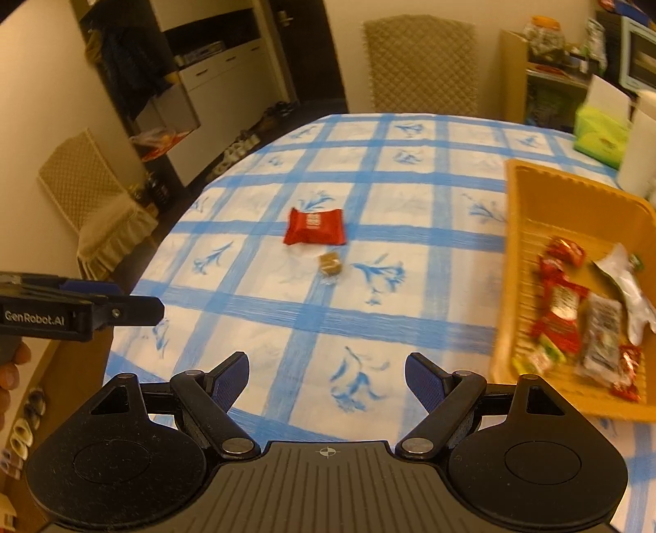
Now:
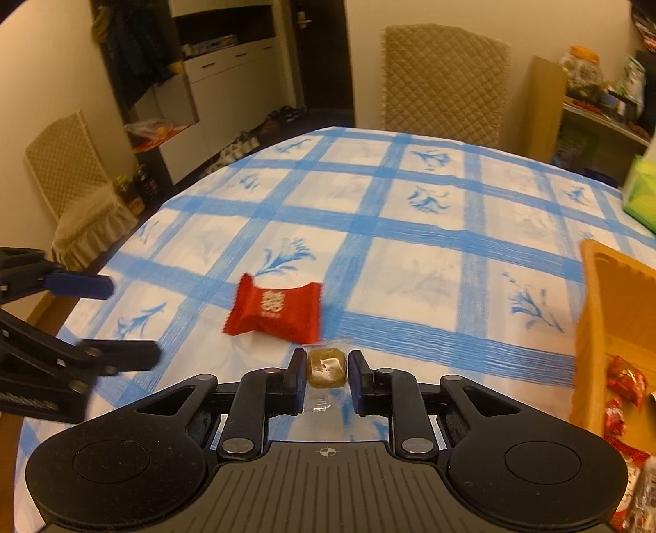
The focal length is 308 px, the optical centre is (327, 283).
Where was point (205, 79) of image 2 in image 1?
[200, 86]
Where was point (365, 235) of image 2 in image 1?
[366, 182]
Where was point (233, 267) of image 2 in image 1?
[278, 213]
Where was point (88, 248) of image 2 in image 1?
[113, 253]
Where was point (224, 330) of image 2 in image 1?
[284, 241]
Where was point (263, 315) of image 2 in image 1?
[308, 228]
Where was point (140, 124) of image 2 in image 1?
[145, 134]
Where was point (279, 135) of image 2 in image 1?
[278, 129]
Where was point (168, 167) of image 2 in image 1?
[177, 171]
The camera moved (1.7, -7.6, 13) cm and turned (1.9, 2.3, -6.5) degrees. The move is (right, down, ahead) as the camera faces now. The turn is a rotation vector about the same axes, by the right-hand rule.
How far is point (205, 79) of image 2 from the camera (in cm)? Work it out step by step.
Match in image 1: (200, 86)
Lens distortion: too large to triangulate
Depth ~ 172.1 cm
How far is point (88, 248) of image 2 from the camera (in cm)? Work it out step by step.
Match in image 1: (113, 253)
Lens distortion: too large to triangulate
Depth ~ 123.5 cm
